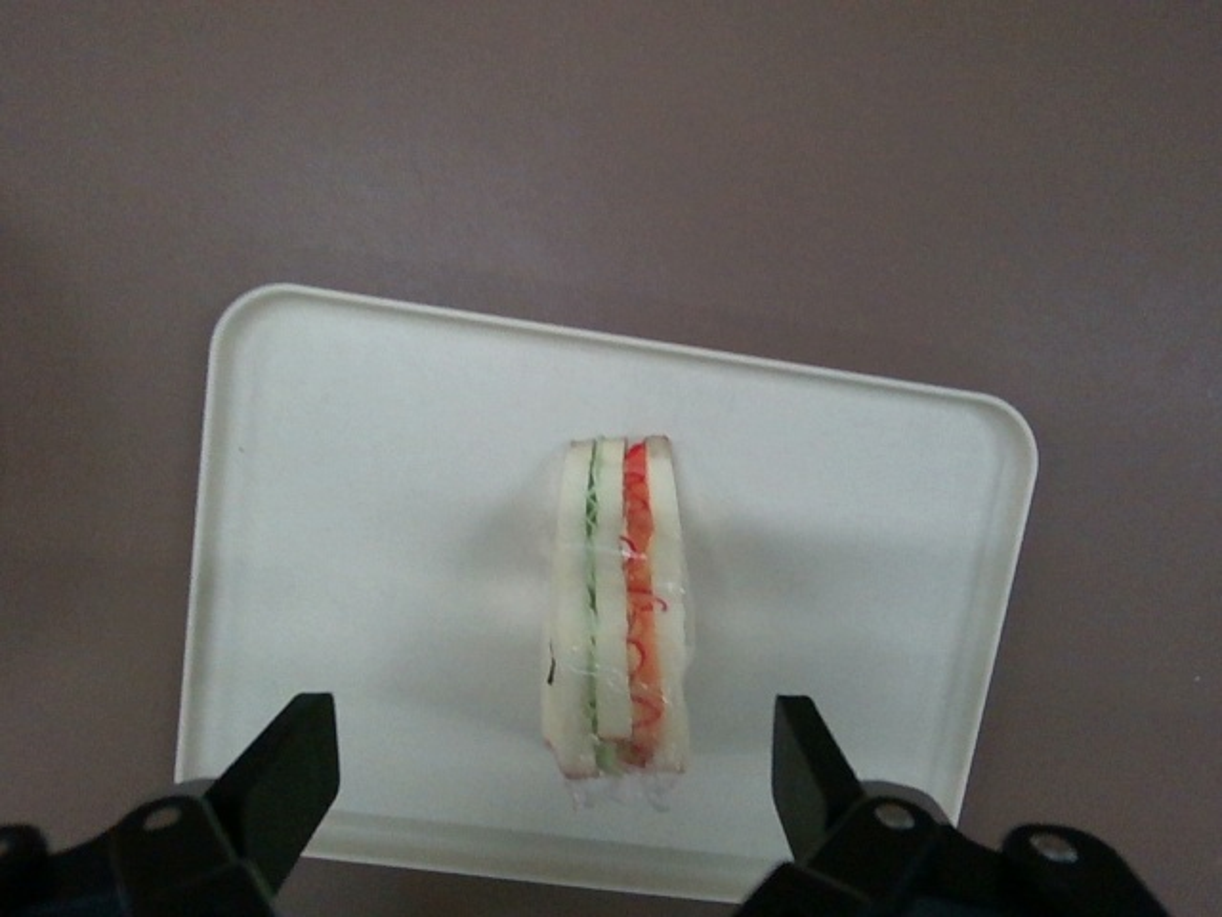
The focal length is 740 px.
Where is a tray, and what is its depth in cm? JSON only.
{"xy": [344, 499], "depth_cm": 34.4}
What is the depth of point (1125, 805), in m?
0.39
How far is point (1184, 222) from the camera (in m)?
0.35
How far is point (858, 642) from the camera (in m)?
0.37
